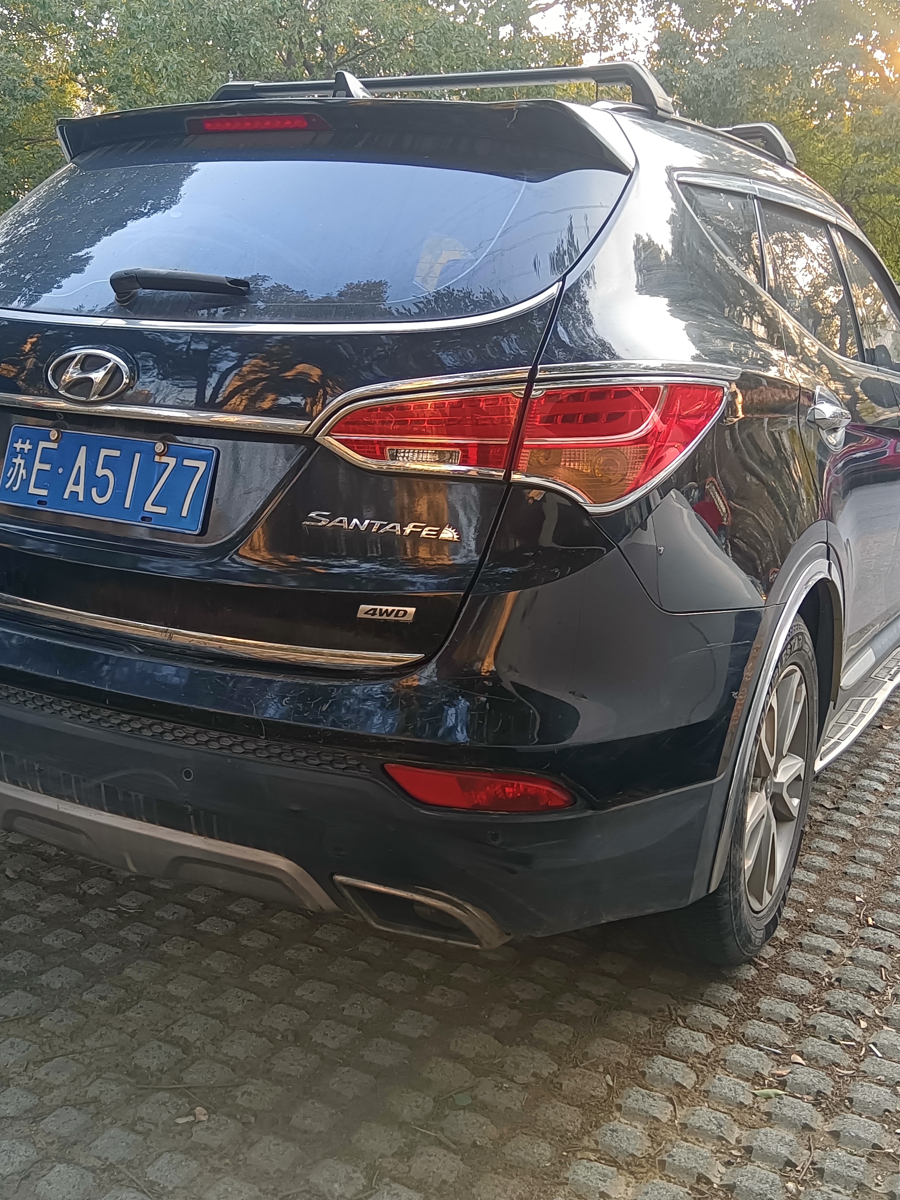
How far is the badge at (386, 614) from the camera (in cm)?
176.8
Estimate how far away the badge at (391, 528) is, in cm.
177.7
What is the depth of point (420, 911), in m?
1.786
